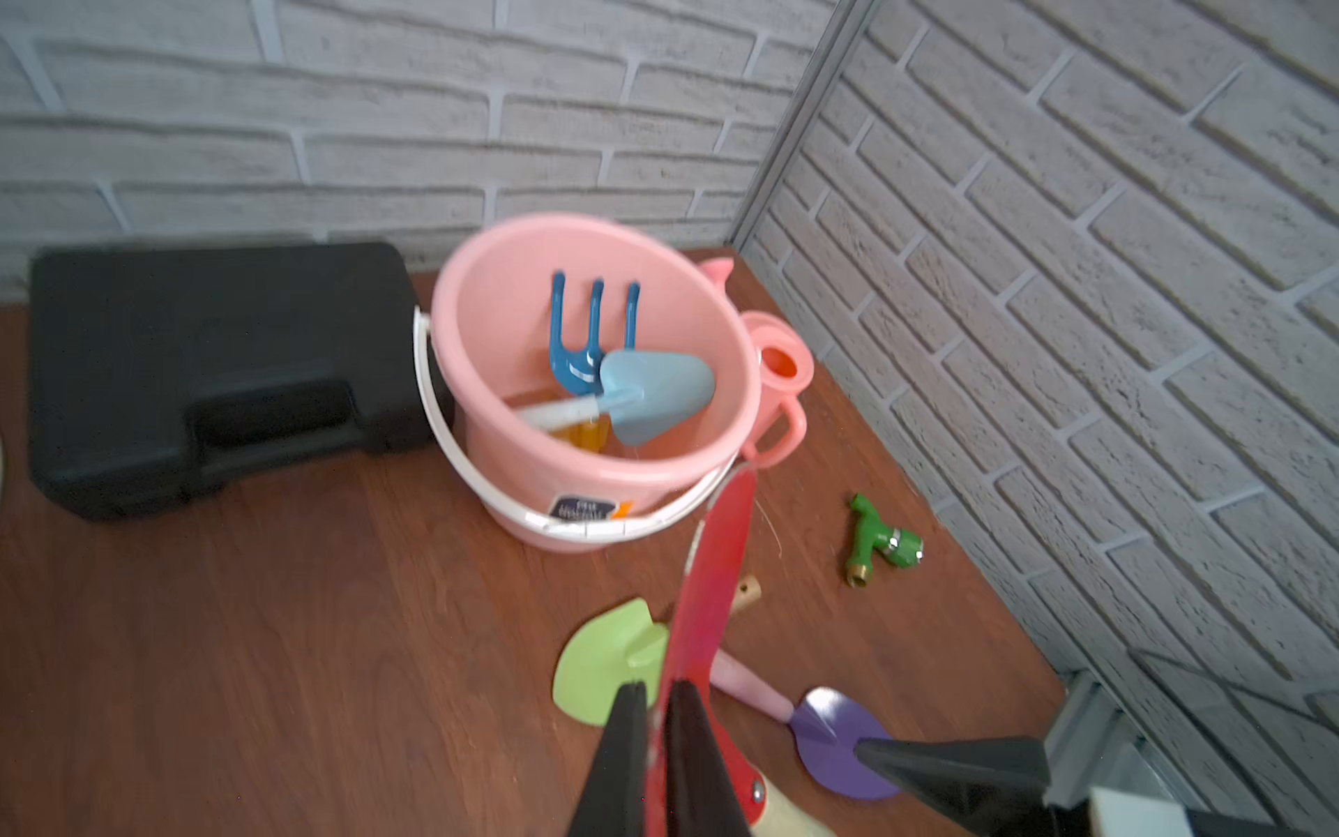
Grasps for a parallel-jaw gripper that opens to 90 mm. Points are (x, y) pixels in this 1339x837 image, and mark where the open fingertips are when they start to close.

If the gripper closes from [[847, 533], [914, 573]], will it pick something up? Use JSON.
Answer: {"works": true}

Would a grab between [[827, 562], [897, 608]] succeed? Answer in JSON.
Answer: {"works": false, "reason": "off_balance"}

